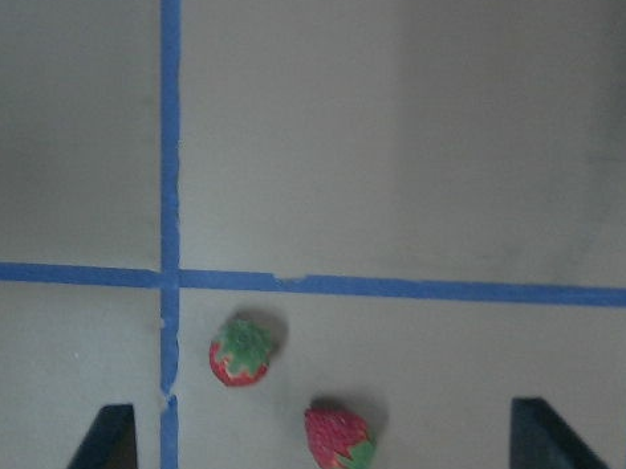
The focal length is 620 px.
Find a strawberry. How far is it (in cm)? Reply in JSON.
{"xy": [337, 433], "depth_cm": 29.7}
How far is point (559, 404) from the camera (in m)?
0.312
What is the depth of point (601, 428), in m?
0.312
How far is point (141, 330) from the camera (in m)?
0.322
